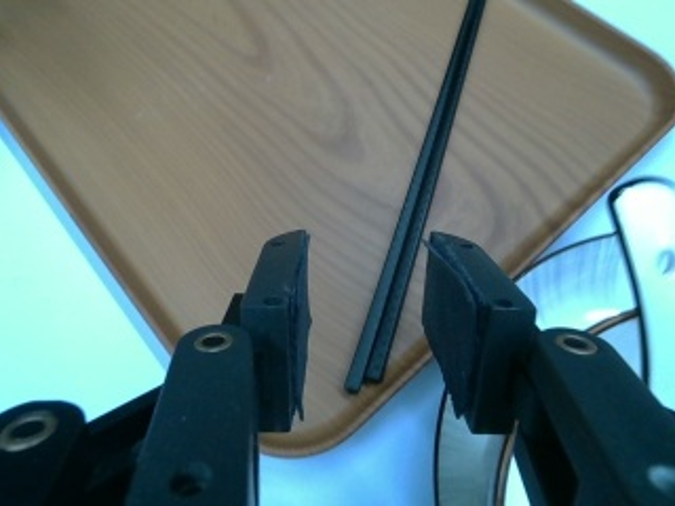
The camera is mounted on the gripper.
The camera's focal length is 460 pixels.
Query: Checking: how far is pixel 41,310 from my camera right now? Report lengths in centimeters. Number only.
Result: 19.2
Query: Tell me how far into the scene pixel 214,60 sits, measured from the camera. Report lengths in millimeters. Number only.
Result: 244
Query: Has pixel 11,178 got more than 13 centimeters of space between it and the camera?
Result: Yes
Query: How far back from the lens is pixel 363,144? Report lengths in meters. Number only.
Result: 0.222
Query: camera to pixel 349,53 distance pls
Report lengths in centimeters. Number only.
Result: 24.5
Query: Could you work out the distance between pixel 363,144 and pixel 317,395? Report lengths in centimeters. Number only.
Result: 11.8
